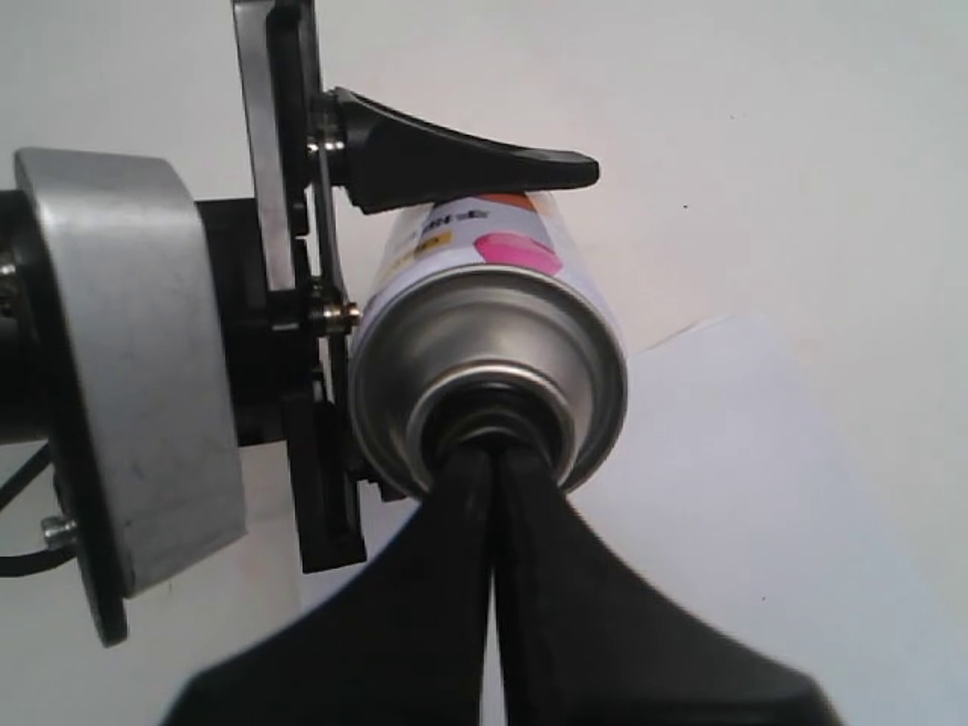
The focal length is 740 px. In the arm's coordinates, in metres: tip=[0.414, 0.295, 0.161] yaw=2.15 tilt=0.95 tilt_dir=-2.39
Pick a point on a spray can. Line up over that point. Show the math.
Spray can: pixel (486, 333)
Where the gripper would land: (588, 693)
Error right in the picture ≈ -0.001 m
Error up in the picture ≈ 0.042 m
Picture right, in the arm's axes = (cos(yaw), sin(yaw)) = (cos(2.15), sin(2.15)) = (-0.547, 0.837)
Picture up, in the arm's axes = (-sin(yaw), cos(yaw)) = (-0.837, -0.547)
Move = error right × picture right + error up × picture up = -0.001 × (-0.547, 0.837) + 0.042 × (-0.837, -0.547) = (-0.035, -0.024) m
Goal = tip + move = (0.414, 0.295) + (-0.035, -0.024) = (0.379, 0.271) m
Length of the move = √((-0.035)² + (-0.024)²) = 0.042 m
Lined up already (within 0.02 m)? 0.042 ≥ 0.02, so no
